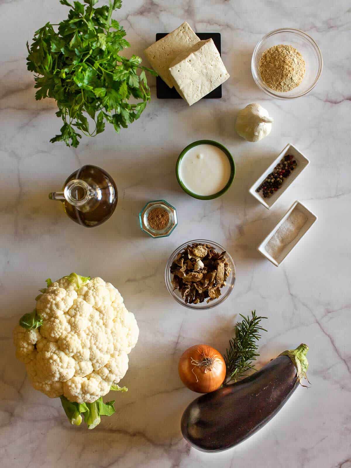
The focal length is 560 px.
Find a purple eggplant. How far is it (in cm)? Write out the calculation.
Position in the image: (243, 404)
Edges: (188, 441), (307, 361)
Span in the image = sqrt((307 - 188)**2 + (441 - 361)**2) = 143 px
Real span ~ 21.9 cm
Depth = focal length * real span / span in the image = 560 * 21.9 / 143 = 85.8 cm
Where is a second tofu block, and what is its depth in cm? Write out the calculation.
Position in the image: (198, 71)
Edges: (181, 96), (215, 45)
Span in the image = sqrt((215 - 181)**2 + (96 - 45)**2) = 61 px
Real span ~ 9.2 cm
Depth = focal length * real span / span in the image = 560 * 9.2 / 61 = 84.5 cm
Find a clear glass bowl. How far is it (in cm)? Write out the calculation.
Position in the image: (304, 50)
Edges: (260, 41), (318, 79)
Span in the image = sqrt((318 - 260)**2 + (79 - 41)**2) = 69 px
Real span ~ 11.1 cm
Depth = focal length * real span / span in the image = 560 * 11.1 / 69 = 90.1 cm
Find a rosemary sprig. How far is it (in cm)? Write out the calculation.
Position in the image: (243, 347)
Edges: (227, 384), (255, 311)
Span in the image = sqrt((255 - 227)**2 + (384 - 311)**2) = 78 px
Real span ~ 12.3 cm
Depth = focal length * real span / span in the image = 560 * 12.3 / 78 = 88.3 cm
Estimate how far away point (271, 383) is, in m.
0.859
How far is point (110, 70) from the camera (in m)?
0.741
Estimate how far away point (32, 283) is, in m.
0.891
